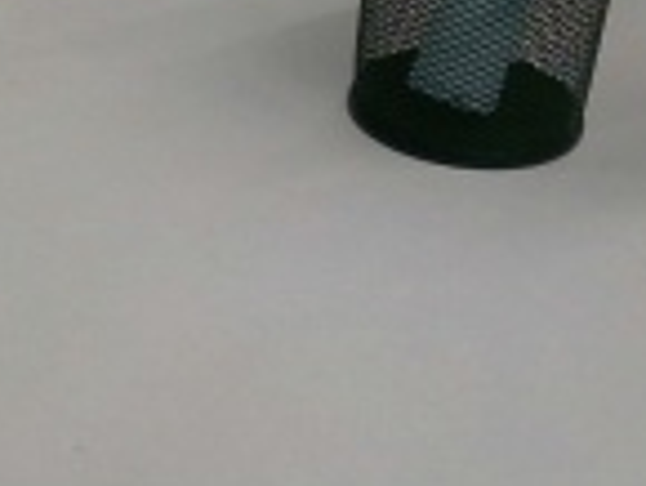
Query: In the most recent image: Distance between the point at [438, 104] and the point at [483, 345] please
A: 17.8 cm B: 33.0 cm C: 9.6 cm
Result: C: 9.6 cm
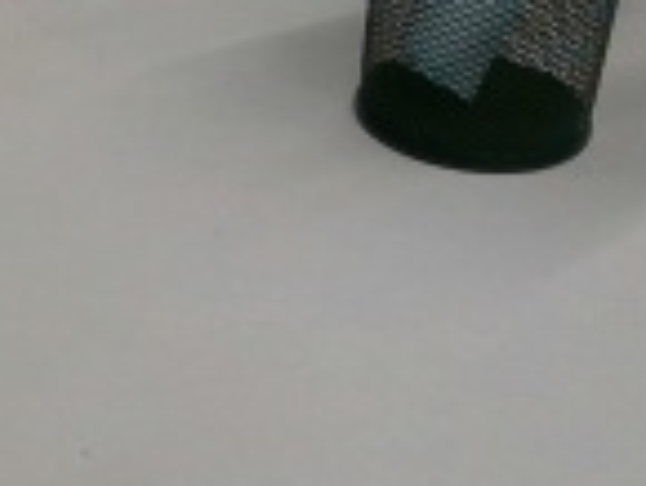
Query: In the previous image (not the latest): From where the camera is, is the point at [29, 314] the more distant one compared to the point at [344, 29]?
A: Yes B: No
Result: B: No
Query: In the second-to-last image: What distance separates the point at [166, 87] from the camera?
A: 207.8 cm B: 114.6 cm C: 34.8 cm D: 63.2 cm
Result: C: 34.8 cm
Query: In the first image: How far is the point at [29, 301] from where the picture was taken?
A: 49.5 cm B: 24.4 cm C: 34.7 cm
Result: B: 24.4 cm
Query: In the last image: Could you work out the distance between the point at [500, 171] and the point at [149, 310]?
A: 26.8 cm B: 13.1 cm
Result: B: 13.1 cm
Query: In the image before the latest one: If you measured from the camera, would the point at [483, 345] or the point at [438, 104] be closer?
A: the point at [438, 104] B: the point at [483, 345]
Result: B: the point at [483, 345]
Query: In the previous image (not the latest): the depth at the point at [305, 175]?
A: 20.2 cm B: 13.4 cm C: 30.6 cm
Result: C: 30.6 cm
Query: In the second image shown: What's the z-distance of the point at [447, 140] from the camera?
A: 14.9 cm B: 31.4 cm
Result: B: 31.4 cm
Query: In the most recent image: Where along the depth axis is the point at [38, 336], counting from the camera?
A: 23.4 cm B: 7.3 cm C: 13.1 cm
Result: A: 23.4 cm
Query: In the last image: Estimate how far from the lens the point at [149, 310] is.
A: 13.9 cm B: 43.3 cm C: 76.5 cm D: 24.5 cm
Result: D: 24.5 cm
